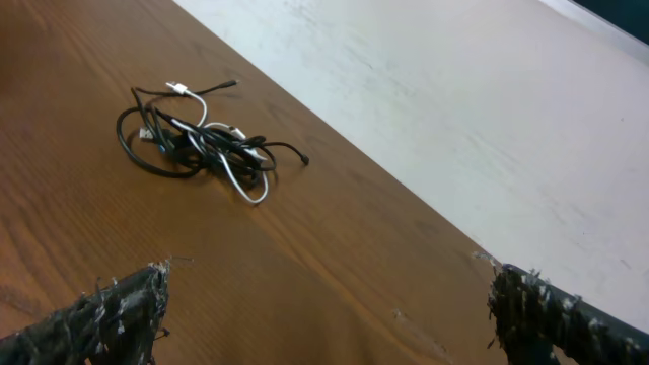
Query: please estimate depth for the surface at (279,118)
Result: 56.5 centimetres
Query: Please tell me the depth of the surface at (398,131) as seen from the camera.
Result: 61.0 centimetres
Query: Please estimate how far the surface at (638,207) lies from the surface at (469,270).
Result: 26.5 centimetres
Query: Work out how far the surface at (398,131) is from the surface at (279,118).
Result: 21.9 centimetres
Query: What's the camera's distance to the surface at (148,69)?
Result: 47.1 centimetres
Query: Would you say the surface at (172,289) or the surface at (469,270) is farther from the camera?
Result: The surface at (469,270)
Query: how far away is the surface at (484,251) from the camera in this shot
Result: 57.7 centimetres
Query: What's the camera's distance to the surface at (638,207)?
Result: 48.5 centimetres
